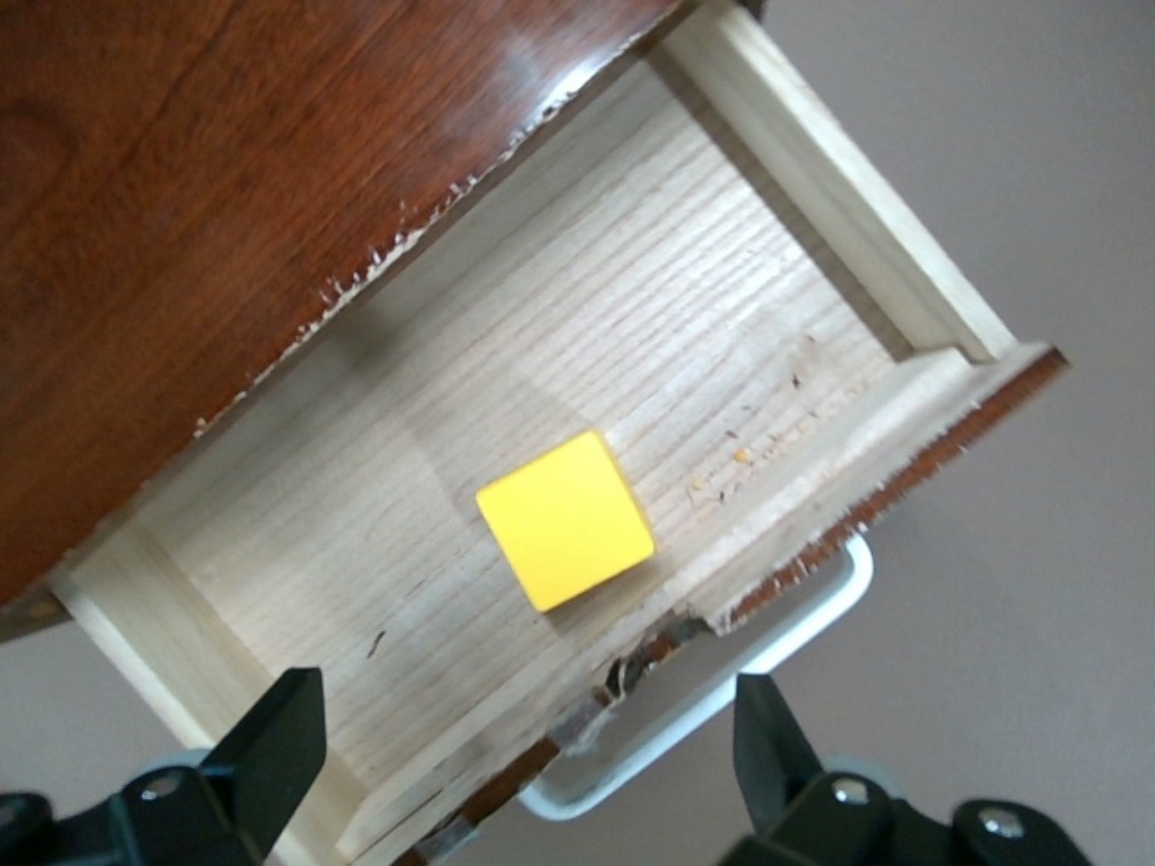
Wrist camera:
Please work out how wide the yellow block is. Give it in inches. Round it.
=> 2 in
